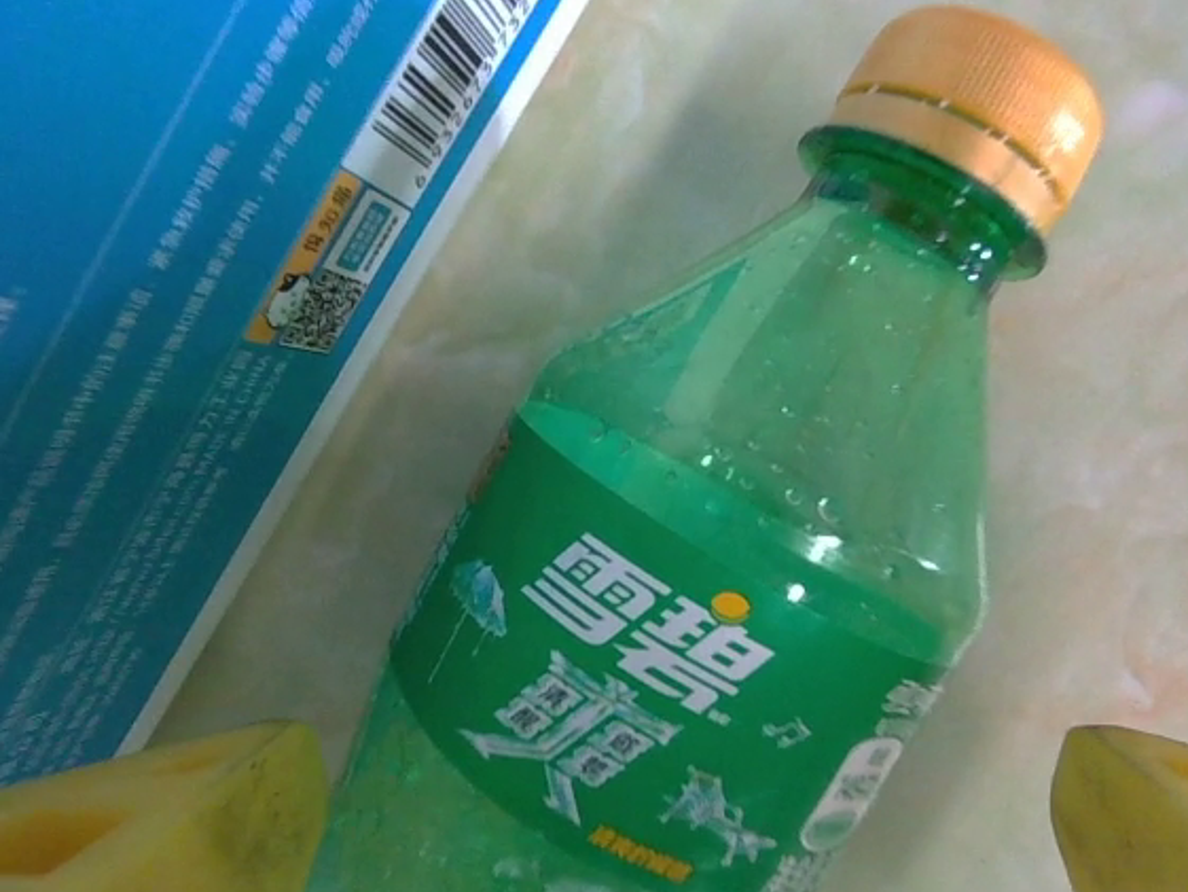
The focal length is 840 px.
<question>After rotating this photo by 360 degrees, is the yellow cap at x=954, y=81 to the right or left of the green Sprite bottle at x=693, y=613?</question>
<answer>Right</answer>
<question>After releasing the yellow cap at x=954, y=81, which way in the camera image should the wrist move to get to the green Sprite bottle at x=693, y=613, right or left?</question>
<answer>Left</answer>
